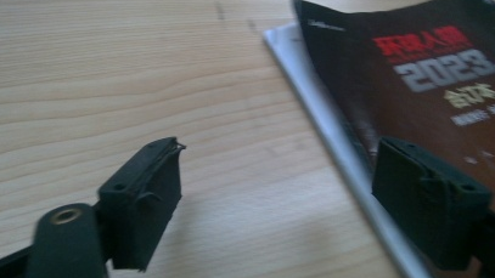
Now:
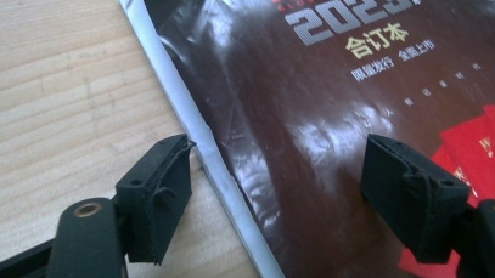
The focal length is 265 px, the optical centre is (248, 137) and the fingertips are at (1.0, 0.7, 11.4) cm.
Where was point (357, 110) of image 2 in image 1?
[460, 149]
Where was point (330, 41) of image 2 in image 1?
[432, 91]
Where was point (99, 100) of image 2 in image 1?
[257, 112]
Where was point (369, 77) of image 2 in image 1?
[467, 123]
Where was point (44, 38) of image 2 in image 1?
[210, 59]
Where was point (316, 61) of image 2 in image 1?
[424, 105]
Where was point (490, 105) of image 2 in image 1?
out of view
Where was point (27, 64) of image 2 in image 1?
[199, 78]
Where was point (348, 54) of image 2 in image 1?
[448, 103]
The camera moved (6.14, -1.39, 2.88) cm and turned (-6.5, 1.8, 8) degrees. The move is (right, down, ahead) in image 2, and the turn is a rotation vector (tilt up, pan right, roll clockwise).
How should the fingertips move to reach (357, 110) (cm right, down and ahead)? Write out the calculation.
Same point in image 1: (460, 149)
Lens distortion: small
Without the rotation = (460, 149) rotated by (6.5, -1.8, -8) degrees = (446, 90)
Parallax in x = 446 - 357 = 89 px
Pixels from centre = 446 - 248 = 198 px
Depth = (focal length × move right - pixels from centre × move ahead) / parallax = (265 × 6.14 - 198 × 2.88) / 89 = (1627.1 - 570.24) / 89 = 1056.86 / 89 = 11.9 cm
Right of the camera = (x - centre x) × depth / focal length = (357 - 248) × 11.9 / 265 = 4.9 cm
Down from the camera = (y - centre y) × depth / focal length = (110 - 137) × 11.9 / 265 = -1.2 cm
From the fingertips = (right, down, depth) - fingertips = (4.9, -1.2, 11.9) - (1.0, 0.7, 11.4) = (3.9, -1.9, 0.5) cm
Is that point where the fingertips would close? maybe
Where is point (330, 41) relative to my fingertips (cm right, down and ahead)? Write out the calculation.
Same point in image 1: (432, 91)
Lens distortion: small
Without the rotation = (432, 91) rotated by (6.5, -1.8, -8) degrees = (415, 35)
Parallax in x = 415 - 330 = 85 px
Pixels from centre = 415 - 248 = 167 px
Depth = (focal length × move right - pixels from centre × move ahead) / parallax = (265 × 6.14 - 167 × 2.88) / 85 = (1627.1 - 480.96) / 85 = 1146.14 / 85 = 13.5 cm
Right of the camera = (x - centre x) × depth / focal length = (330 - 248) × 13.5 / 265 = 4.2 cm
Down from the camera = (y - centre y) × depth / focal length = (41 - 137) × 13.5 / 265 = -4.9 cm
From the fingertips = (right, down, depth) - fingertips = (4.2, -4.9, 13.5) - (1.0, 0.7, 11.4) = (3.2, -5.6, 2.1) cm
Is that point where the fingertips would close? no
